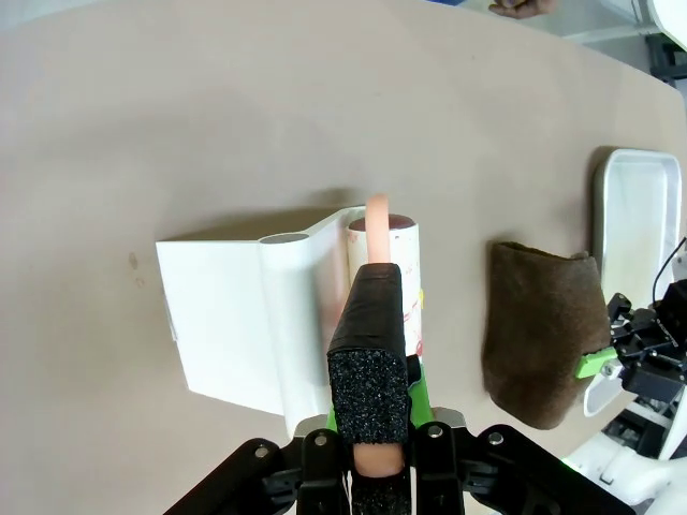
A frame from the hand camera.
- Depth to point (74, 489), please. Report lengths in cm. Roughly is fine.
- Maybe 22 cm.
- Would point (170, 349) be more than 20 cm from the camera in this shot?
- yes
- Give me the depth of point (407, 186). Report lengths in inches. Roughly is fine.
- Its depth is about 11 in.
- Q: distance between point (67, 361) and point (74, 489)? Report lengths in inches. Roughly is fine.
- Roughly 5 in.
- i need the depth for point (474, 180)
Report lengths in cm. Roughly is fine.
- I'd say 31 cm.
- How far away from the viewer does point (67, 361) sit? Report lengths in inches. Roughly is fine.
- I'd estimate 8 in.
